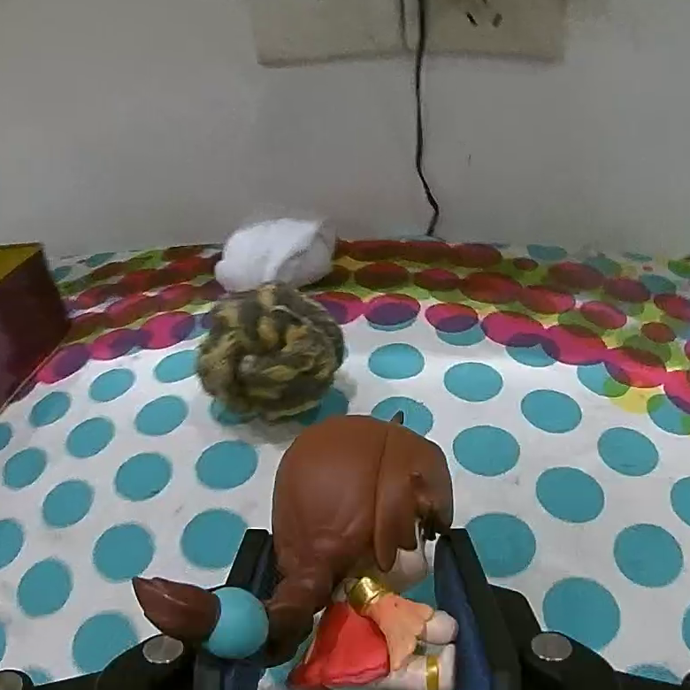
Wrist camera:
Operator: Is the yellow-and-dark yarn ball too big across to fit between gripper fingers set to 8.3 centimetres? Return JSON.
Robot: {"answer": false}
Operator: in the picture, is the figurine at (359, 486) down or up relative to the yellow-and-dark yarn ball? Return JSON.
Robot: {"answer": "down"}
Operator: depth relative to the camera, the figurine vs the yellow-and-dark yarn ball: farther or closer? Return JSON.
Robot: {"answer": "closer"}
